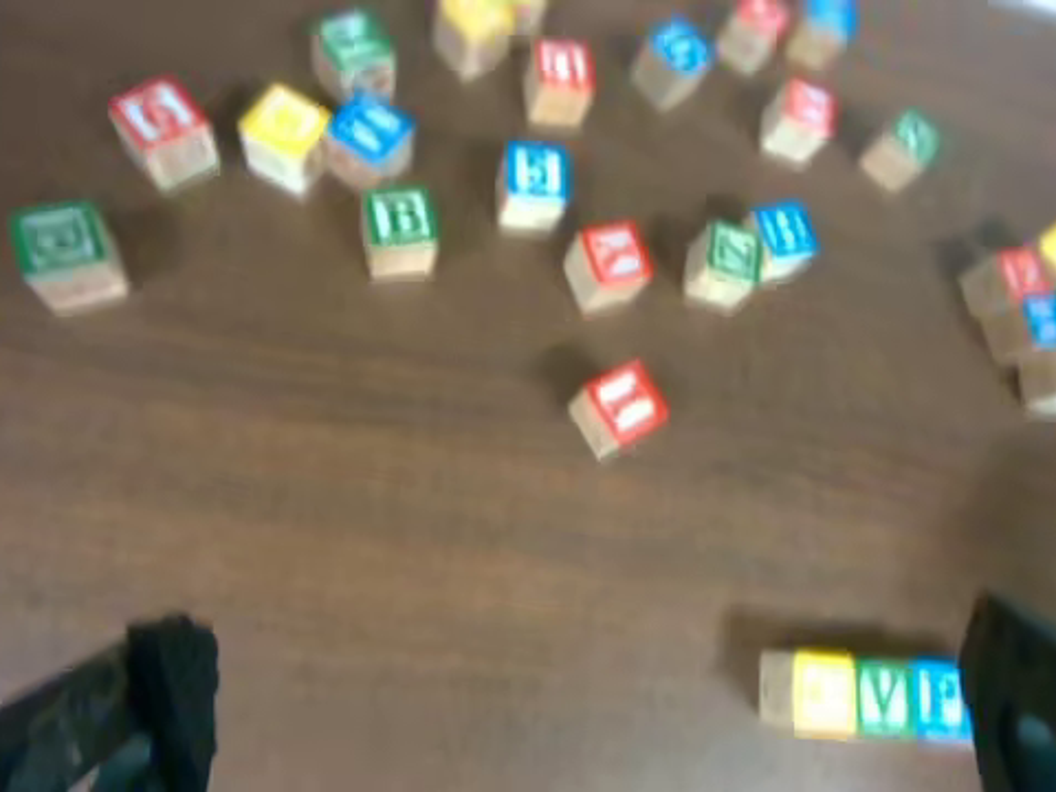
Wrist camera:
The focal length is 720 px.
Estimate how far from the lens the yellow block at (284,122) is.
Approximately 324 mm.
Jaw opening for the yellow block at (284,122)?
Approximately 32 mm.
